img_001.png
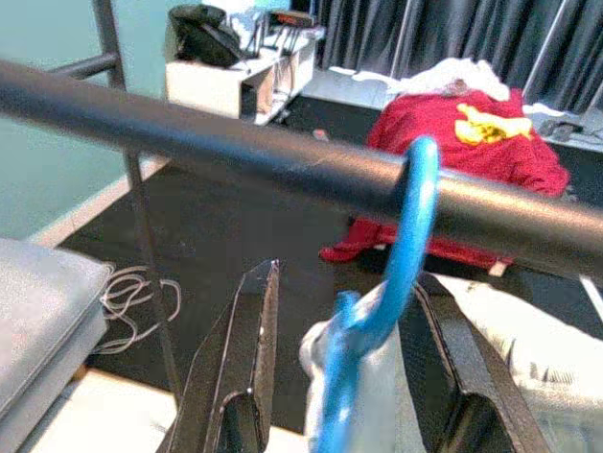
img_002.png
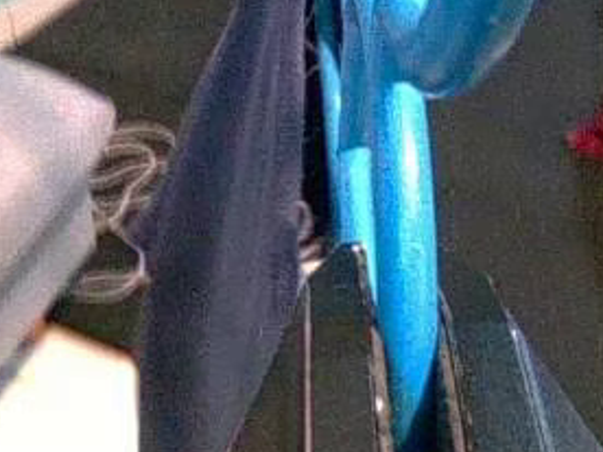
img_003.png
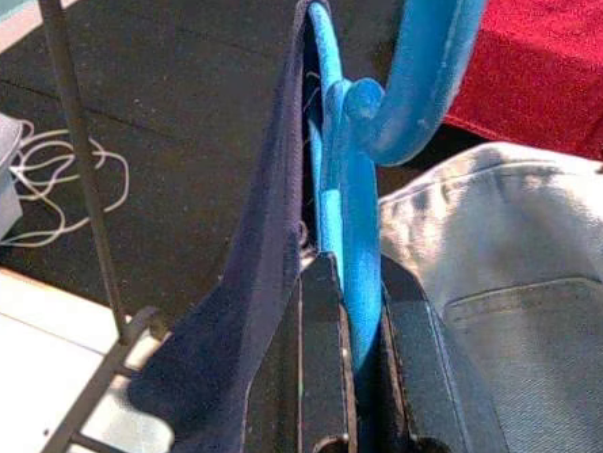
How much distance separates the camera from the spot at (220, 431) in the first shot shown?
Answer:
6.2 centimeters
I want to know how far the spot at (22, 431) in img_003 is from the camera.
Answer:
86.2 centimeters
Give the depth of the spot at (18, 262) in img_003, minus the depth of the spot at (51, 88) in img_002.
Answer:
14.7 centimeters
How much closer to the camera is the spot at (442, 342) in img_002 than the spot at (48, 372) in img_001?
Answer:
67.7 centimeters
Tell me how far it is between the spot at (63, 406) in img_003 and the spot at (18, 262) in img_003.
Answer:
30.2 centimeters
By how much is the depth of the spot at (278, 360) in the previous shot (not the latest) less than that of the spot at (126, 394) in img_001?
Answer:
89.3 centimeters
